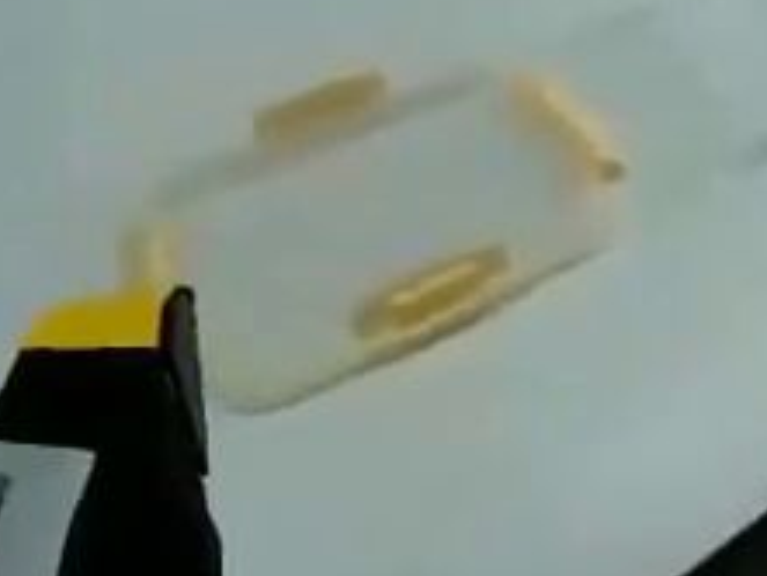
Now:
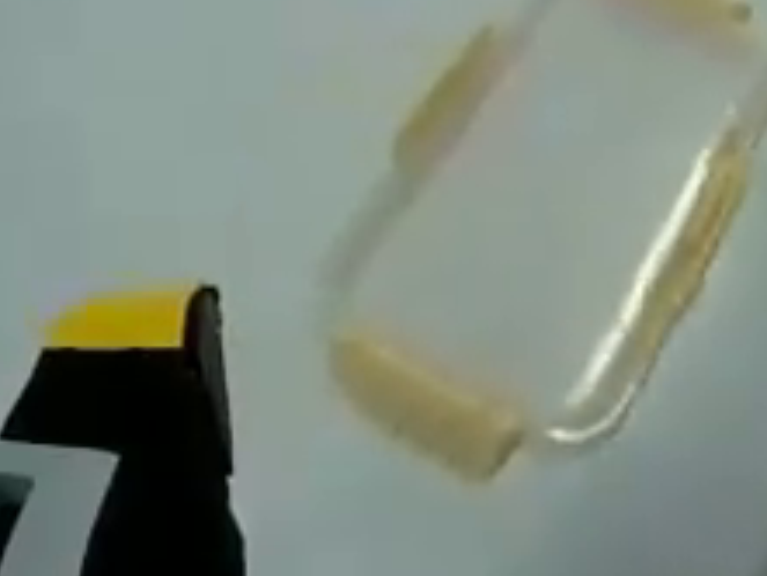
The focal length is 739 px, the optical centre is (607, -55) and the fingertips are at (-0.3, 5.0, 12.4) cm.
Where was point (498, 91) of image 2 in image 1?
[369, 137]
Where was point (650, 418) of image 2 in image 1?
[318, 419]
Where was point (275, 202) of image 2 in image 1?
[162, 128]
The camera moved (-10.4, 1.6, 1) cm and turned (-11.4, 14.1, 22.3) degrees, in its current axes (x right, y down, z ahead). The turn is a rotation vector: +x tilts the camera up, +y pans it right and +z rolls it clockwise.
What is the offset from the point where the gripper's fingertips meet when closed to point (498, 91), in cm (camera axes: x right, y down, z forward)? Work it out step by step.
Same point in image 1: (369, 137)
Lens distortion: noticeable, but triangulation still works here
Without the rotation = (369, 137) rotated by (11.4, -14.1, -22.3) degrees = (240, 116)
Parallax in x = 240 - 498 = -258 px
Pixels from centre = 240 - 607 = -367 px
Depth = (focal length · move right - pixels from centre · move ahead) / parallax = (739 · (-10.4) - (-367) · 1) / (-258) = (-7685.6 - (-367)) / (-258) = -7318.6 / (-258) = 28.4 cm
Right of the camera = (x - centre x) · depth / focal length = (498 - 607) · 28.4 / 739 = -4.2 cm
Down from the camera = (y - centre y) · depth / focal length = (91 - (-55)) · 28.4 / 739 = 5.6 cm
From the fingertips = (right, down, depth) - fingertips = (-4.2, 5.6, 28.4) - (-0.3, 5.0, 12.4) = (-3.9, 0.6, 16.0) cm
Between the fingers? no
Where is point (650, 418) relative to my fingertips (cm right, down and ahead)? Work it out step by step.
Same point in image 1: (318, 419)
Lens distortion: too large to triangulate
Depth ≈ 19.1 cm
Right of the camera ≈ 1.3 cm
Down from the camera ≈ 14.4 cm
From the fingertips = (right, down, depth) - fingertips = (1.3, 14.4, 19.1) - (-0.3, 5.0, 12.4) = (1.6, 9.4, 6.7) cm
Between the fingers? no
